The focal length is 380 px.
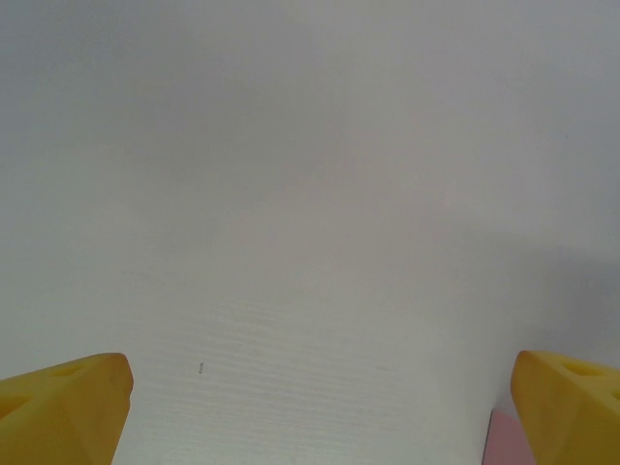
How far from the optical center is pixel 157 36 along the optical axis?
0.217m

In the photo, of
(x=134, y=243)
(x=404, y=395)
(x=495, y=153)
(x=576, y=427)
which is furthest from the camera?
(x=495, y=153)

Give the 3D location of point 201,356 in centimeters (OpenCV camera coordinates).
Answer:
(-5.8, 6.8, 20.7)

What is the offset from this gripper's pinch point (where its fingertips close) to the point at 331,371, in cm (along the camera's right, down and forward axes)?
(1.3, 5.1, 13.9)

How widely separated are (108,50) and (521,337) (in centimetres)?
33.8

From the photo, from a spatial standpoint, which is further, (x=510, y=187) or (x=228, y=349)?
(x=510, y=187)

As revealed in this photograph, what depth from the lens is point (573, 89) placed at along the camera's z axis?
34.1 cm

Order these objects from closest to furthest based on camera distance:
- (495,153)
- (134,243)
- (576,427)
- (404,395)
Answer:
1. (576,427)
2. (134,243)
3. (404,395)
4. (495,153)

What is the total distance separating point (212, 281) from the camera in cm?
21.3

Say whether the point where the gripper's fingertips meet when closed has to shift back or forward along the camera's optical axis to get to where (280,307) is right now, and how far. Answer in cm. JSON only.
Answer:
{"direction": "forward", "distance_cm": 13.2}

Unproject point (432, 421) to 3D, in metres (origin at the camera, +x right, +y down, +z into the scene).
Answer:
(0.084, 0.127, 0.253)

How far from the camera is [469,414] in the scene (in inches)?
10.41

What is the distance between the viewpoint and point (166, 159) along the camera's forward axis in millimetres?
211

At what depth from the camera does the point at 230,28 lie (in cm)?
23.3

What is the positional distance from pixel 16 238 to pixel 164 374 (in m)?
0.099

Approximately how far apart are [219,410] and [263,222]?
108 millimetres

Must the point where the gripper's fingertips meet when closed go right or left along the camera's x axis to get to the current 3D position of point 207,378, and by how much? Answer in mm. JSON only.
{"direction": "left", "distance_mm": 56}

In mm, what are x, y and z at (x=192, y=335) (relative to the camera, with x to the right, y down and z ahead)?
(-63, 56, 207)

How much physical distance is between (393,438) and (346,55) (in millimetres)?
256

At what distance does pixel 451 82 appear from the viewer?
0.956ft

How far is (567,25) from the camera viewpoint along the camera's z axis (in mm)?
347

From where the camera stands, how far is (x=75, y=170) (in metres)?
0.195

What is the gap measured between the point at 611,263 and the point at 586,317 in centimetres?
5.9

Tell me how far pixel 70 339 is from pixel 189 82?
6.00 inches

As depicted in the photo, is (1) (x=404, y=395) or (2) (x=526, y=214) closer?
(1) (x=404, y=395)

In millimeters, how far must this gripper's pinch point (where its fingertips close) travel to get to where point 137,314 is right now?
139

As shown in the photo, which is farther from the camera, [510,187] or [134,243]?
[510,187]
